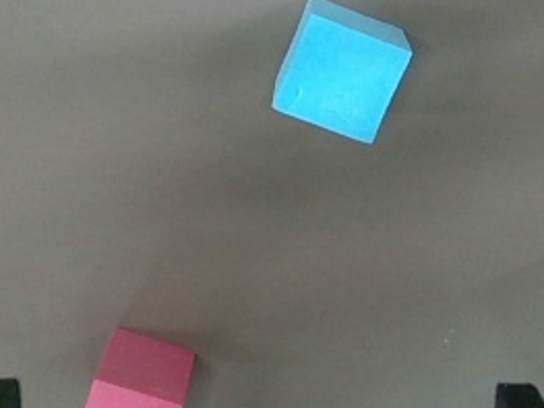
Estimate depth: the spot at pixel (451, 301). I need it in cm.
56.6 cm.
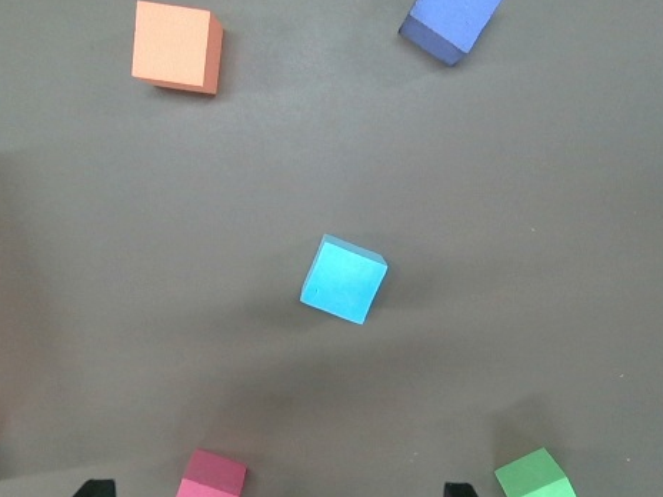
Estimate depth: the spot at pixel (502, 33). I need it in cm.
52.5 cm.
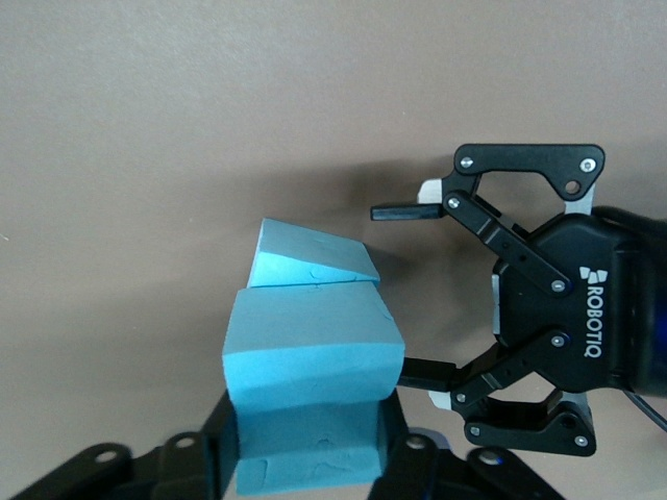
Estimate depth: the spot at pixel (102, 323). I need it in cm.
25.1 cm.
